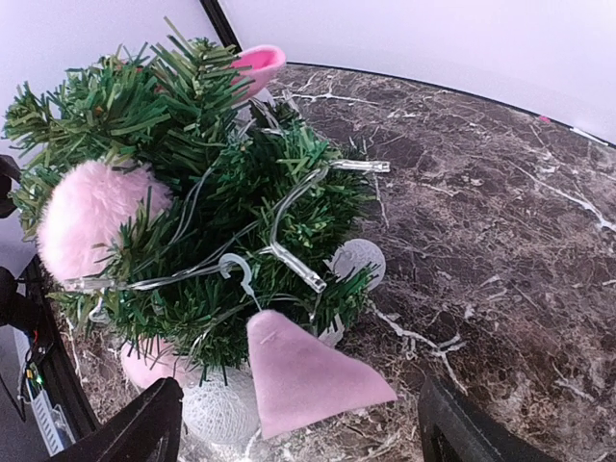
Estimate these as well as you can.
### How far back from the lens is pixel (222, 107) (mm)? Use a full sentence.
In this image, the depth of pixel (222, 107) is roughly 134 millimeters.

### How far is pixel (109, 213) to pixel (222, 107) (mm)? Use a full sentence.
distance from pixel (109, 213) to pixel (222, 107) is roughly 66 millimeters

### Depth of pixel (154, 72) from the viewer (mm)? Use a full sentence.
The picture puts pixel (154, 72) at a depth of 124 millimeters.

